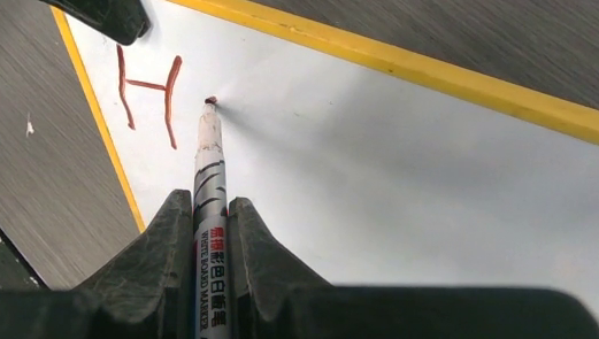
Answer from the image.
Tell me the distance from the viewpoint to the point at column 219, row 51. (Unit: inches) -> That's 6.3 in.
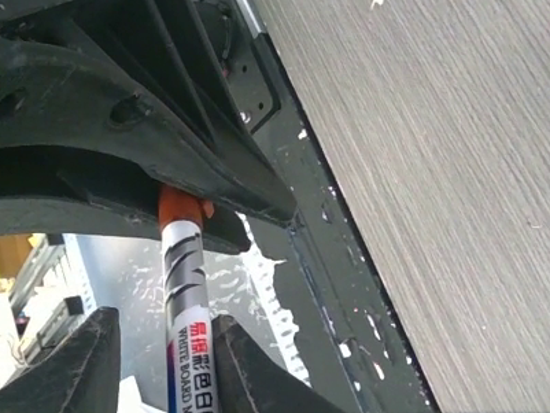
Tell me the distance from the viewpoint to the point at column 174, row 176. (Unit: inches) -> That's 5.6 in.
